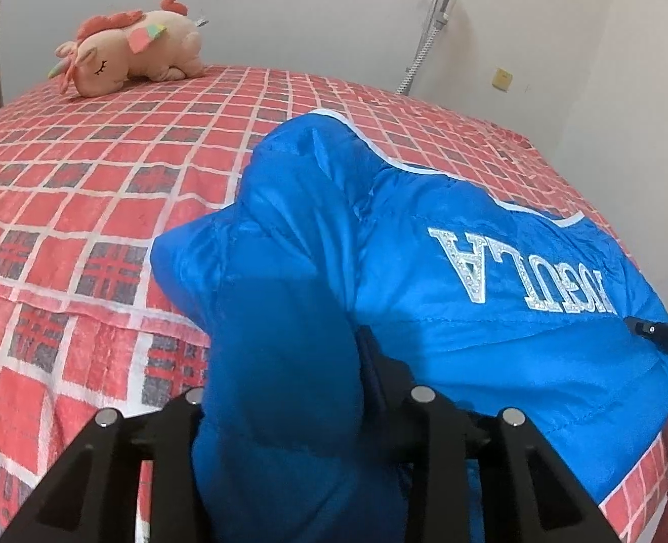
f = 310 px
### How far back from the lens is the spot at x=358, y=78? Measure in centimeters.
About 100.7 centimeters

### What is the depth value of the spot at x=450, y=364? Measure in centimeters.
About 12.8 centimeters

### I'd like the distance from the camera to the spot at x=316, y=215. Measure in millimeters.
About 129 millimeters

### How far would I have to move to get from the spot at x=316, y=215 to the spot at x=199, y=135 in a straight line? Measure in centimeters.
About 24.3 centimeters

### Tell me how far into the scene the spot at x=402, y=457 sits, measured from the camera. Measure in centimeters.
About 6.7 centimeters

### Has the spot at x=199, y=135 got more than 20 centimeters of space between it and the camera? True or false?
True

